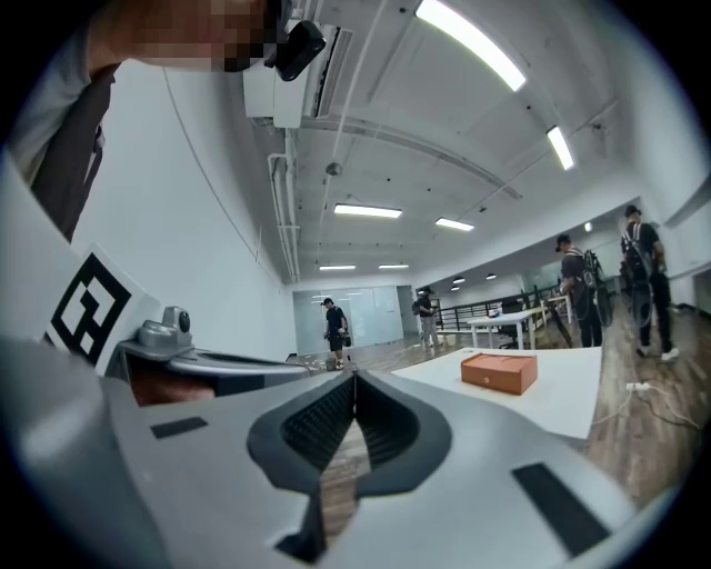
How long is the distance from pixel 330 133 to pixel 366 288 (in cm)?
486.8

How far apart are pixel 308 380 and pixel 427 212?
471.0cm

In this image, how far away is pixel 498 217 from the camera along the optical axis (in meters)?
3.47

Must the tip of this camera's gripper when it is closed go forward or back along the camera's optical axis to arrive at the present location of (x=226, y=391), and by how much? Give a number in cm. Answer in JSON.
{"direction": "back", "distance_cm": 3.1}

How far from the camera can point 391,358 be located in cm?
388.3

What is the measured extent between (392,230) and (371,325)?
10.772ft

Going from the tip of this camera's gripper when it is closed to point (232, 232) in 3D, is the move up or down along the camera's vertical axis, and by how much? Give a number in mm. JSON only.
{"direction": "up", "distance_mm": 656}

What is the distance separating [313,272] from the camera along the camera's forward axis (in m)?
6.04

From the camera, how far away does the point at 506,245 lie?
3462 millimetres

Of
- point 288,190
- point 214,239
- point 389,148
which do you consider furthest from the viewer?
point 389,148

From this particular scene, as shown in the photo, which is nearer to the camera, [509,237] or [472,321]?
[472,321]

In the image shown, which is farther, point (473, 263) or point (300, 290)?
point (300, 290)

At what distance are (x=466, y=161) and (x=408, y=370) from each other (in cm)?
327.5

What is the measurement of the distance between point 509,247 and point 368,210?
3.85 meters

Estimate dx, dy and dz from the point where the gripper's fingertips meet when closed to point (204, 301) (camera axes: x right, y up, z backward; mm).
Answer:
(-1147, -46, -910)

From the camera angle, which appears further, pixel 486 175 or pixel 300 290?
pixel 300 290

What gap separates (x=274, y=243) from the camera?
373.1 cm

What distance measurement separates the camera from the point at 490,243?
3856 millimetres

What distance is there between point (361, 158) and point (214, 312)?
9.532 ft

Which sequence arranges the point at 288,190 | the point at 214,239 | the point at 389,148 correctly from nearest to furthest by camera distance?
the point at 214,239
the point at 288,190
the point at 389,148

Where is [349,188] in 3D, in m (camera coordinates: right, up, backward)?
(-0.149, 1.979, -3.019)

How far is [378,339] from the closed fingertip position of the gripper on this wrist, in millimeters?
6036

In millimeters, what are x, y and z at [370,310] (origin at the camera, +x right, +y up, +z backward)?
(490, -798, -6011)

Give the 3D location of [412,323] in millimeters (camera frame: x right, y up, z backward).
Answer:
(2089, -1326, -6045)

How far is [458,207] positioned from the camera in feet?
12.04

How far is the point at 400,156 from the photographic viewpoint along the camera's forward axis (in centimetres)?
230.9

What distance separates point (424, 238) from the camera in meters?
5.28
